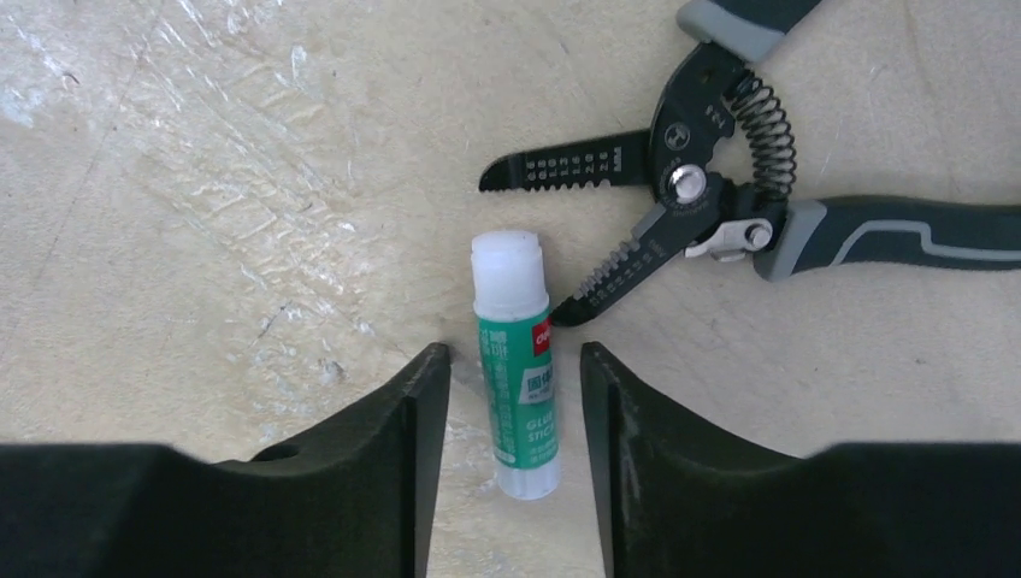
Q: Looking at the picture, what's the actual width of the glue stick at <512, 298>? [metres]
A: 0.018 m
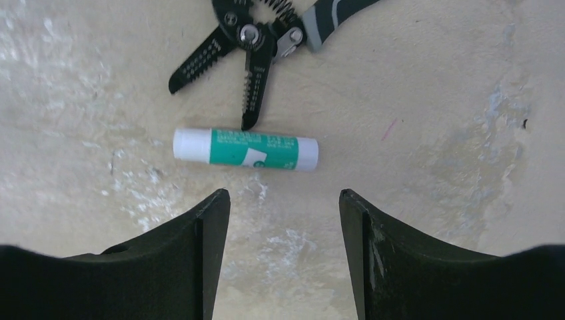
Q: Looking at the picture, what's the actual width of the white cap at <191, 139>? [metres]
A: 0.019 m
